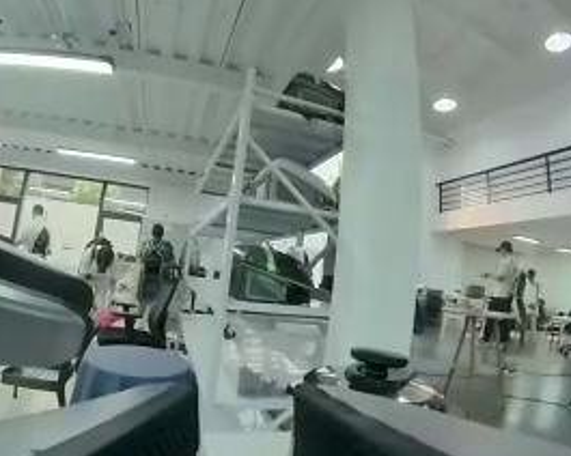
Estimate how far the point at 29,46 lies from the point at 214,18 in the physical scene. [feet]
The vector from the point at 214,18 to the point at 29,46 has a length of 5.7 feet.
Estimate how far the point at 70,211 lies from the point at 266,379 in the physical scene. [feet]
The vector from the point at 266,379 to the point at 70,211 has a length of 15.8 feet.
Estimate how far the point at 274,435 lies from the point at 70,177 in the physical scene. [feet]
The vector from the point at 70,177 to the point at 274,435 has a length of 18.0 feet.
closer one? the point at 274,435 / the point at 70,211
Between the point at 274,435 and the point at 70,211, the lens is nearest to the point at 274,435.
I need the depth offset of the point at 214,18 relative to the point at 266,379, please. [feet]
The depth of the point at 214,18 exceeds that of the point at 266,379 by 2.0 feet.
Between the point at 356,276 and the point at 29,46, what's closest to the camera?
In the depth comparison of the point at 356,276 and the point at 29,46, the closer one is the point at 356,276.
does the camera sit more than 6.8 feet from the point at 70,177
Return a boolean.
True
